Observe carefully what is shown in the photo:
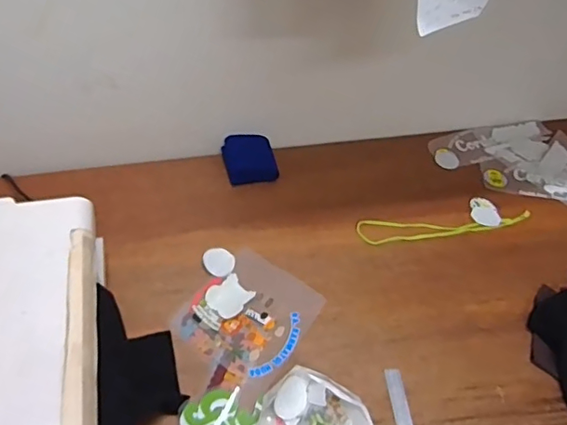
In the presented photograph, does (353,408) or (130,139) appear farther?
(130,139)

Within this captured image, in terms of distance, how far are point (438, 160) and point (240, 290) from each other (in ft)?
1.963

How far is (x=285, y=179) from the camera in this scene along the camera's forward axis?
116.3 cm

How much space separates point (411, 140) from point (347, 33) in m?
0.321

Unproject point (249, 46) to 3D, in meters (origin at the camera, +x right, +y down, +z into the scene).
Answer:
(-0.074, -0.361, 1.092)

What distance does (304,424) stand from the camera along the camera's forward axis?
817mm

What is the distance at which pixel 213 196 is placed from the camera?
3.625 ft

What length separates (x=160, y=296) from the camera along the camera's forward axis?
36.73 inches

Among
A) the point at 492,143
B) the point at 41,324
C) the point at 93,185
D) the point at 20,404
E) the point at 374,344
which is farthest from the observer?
the point at 492,143

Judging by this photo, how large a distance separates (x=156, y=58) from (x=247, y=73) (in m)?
0.199

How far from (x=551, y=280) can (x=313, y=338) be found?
1.601 ft

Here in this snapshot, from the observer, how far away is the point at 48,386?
2.105ft

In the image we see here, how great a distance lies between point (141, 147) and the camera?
3.770 feet

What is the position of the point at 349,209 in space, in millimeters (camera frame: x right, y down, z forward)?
(136, -10, 1120)

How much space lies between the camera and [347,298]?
3.184ft

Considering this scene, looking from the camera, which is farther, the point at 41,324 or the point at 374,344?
the point at 374,344

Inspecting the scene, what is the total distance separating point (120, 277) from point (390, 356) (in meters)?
0.491

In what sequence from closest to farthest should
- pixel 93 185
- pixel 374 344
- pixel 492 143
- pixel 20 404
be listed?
pixel 20 404, pixel 374 344, pixel 93 185, pixel 492 143

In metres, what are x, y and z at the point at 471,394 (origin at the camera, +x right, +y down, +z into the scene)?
(0.298, 0.288, 0.894)

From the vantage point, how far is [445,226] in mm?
1114

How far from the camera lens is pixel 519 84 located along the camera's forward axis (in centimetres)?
130.2

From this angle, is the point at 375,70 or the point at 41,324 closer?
the point at 41,324

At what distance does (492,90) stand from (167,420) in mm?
1043
